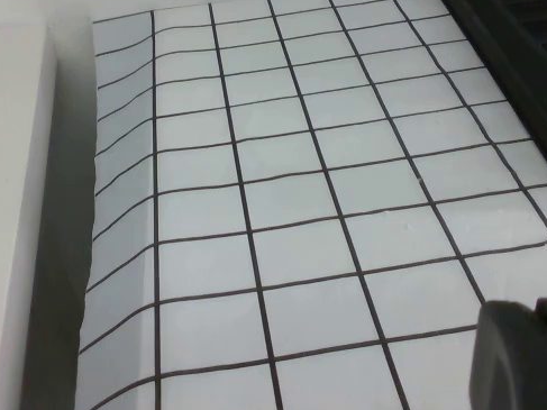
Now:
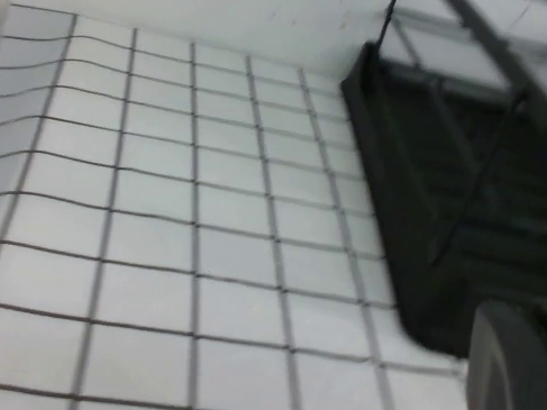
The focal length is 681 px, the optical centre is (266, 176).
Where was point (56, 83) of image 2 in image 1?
[156, 82]
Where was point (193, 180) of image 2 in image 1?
[309, 128]
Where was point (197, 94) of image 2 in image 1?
[287, 45]
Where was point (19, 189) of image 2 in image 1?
[156, 191]
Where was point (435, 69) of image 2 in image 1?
out of view
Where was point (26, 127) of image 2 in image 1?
[144, 132]
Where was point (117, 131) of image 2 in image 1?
[224, 108]
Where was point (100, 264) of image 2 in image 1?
[250, 235]
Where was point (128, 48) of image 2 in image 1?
[209, 25]
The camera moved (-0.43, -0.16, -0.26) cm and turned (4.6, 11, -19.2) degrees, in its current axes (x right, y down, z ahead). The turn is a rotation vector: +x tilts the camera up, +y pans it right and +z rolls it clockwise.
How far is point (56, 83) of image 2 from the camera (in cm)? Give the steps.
Match in image 1: (156, 82)
Lens distortion: small
Without the rotation = (156, 82) rotated by (-4.6, -11, 19.2) degrees = (50, 79)
Disparity in x = 50 - 56 = -6 px, too small to triangulate
Estimated depth ≈ 49.2 cm
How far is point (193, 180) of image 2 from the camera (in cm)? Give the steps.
Match in image 1: (309, 128)
Lens distortion: small
Without the rotation = (309, 128) rotated by (-4.6, -11, 19.2) degrees = (185, 177)
Disparity in x = 185 - 193 = -8 px, too small to triangulate
Estimated depth ≈ 45.3 cm
